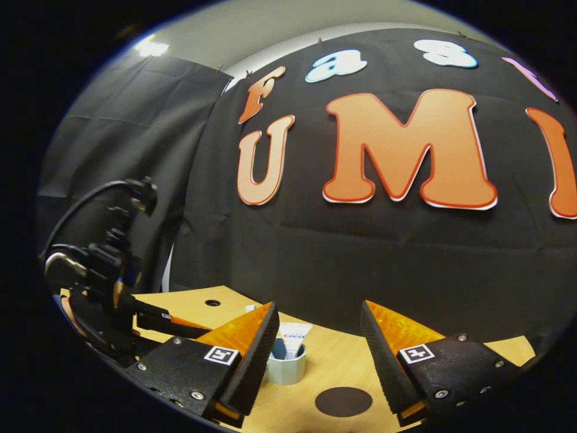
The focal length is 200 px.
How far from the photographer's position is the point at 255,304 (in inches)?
23.01

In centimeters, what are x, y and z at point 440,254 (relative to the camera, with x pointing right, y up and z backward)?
(26.4, -7.6, -25.5)

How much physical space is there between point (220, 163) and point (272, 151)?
0.344 meters

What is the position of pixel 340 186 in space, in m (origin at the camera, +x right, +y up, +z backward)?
(0.110, 0.075, -0.398)

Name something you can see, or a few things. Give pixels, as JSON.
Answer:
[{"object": "cup", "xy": [286, 367]}, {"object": "coaster", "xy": [343, 401]}, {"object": "toothpaste", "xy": [293, 337]}]

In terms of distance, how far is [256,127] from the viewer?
2.136 feet

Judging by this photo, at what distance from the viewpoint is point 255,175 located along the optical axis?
617 mm

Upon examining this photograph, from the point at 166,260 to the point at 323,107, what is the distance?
3.228 ft

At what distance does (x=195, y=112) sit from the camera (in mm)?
810

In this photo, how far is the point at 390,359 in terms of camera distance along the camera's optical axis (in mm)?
54

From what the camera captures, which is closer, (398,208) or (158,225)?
(398,208)

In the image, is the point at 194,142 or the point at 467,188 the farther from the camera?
the point at 194,142

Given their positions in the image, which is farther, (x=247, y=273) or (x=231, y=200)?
(x=231, y=200)

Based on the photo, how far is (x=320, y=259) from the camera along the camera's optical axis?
17.04 inches

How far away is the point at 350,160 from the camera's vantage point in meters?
0.383

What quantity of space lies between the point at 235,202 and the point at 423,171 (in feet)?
1.993

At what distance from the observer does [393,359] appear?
0.174 feet

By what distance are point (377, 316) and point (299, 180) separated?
419 millimetres
